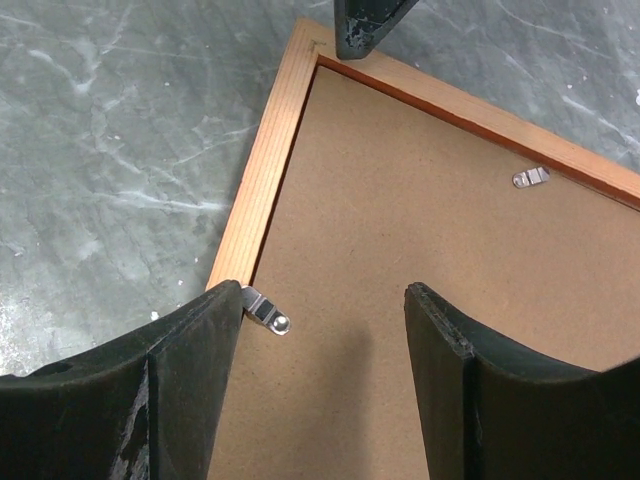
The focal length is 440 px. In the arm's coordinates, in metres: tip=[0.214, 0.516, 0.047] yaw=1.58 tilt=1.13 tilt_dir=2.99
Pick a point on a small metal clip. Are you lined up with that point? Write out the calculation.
Small metal clip: at (264, 309)
Where the gripper would land if lowered vertically: (308, 298)
Error right in the picture ≈ -0.018 m
Error up in the picture ≈ -0.005 m
Picture right, in the arm's axes = (cos(yaw), sin(yaw)) = (cos(1.58), sin(1.58)) = (-0.009, 1.000)
Picture up, in the arm's axes = (-sin(yaw), cos(yaw)) = (-1.000, -0.009)
Move = error right · picture right + error up · picture up = -0.018 · (-0.009, 1.000) + (-0.005) · (-1.000, -0.009) = (0.005, -0.018) m
Target = tip + move = (0.214, 0.516) + (0.005, -0.018) = (0.219, 0.498) m
Length of the move = √(0.005² + (-0.018)²) = 0.019 m
Lined up (within 0.02 m)? 0.019 < 0.02, so yes
